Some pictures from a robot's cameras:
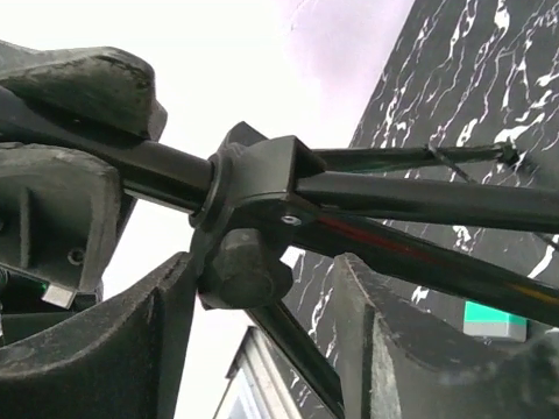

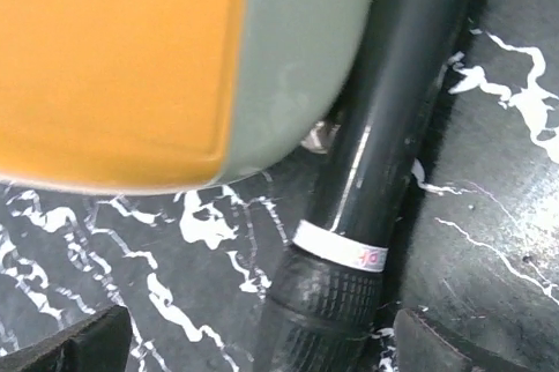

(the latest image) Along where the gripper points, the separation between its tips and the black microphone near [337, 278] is 29 millimeters.
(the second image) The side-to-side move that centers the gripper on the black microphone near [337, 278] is 27 millimeters to the right.
